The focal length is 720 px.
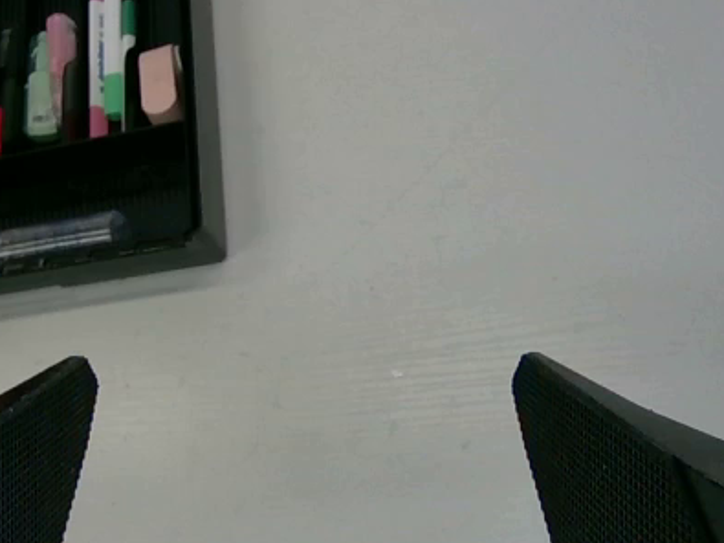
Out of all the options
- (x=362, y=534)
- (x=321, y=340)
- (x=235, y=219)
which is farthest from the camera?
(x=235, y=219)

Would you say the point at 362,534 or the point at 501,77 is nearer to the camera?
the point at 362,534

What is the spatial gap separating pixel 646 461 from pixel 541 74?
0.387 metres

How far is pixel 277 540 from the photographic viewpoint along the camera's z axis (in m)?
0.379

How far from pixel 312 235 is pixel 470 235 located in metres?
0.092

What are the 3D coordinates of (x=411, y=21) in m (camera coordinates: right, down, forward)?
(0.031, -0.162, 0.470)

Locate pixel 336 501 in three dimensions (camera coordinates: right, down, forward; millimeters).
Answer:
(-14, 122, 382)

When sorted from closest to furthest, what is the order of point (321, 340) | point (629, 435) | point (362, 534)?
point (629, 435) → point (362, 534) → point (321, 340)

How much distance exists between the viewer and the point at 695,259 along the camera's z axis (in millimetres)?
402

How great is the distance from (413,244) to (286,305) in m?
0.081

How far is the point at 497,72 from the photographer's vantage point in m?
0.451

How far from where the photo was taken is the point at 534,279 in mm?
408

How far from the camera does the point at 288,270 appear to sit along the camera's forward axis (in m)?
0.426

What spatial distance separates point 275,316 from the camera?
41.8cm

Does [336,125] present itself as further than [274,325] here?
Yes

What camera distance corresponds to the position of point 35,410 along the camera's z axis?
11.4 cm

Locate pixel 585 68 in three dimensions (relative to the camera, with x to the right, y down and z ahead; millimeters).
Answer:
(134, -122, 445)

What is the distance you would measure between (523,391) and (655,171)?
31.4 cm

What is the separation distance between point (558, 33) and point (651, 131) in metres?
0.085

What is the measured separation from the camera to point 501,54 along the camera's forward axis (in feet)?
1.492

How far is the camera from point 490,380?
39.3 centimetres

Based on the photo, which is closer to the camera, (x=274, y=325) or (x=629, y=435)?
(x=629, y=435)

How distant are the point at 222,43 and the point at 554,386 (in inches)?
16.29
